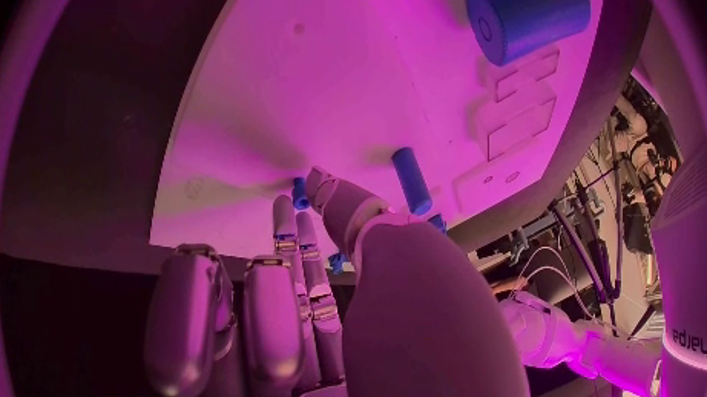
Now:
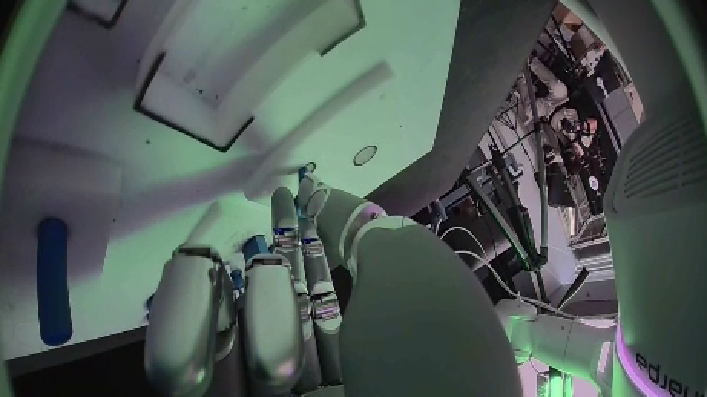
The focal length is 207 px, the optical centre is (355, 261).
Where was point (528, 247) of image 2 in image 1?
[604, 279]
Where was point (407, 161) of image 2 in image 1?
[524, 186]
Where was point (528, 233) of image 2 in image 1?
[605, 266]
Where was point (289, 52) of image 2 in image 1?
[523, 132]
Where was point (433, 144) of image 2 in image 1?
[541, 177]
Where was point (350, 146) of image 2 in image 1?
[508, 172]
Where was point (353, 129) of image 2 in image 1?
[514, 163]
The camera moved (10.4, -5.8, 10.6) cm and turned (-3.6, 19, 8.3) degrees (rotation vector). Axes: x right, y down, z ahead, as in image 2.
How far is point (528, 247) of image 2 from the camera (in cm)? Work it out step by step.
Match in image 1: (604, 279)
Lens distortion: too large to triangulate
Depth by eye ≈ 56.3 cm
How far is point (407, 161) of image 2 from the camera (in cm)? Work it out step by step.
Match in image 1: (524, 186)
Lens distortion: too large to triangulate
Depth by eye ≈ 24.0 cm
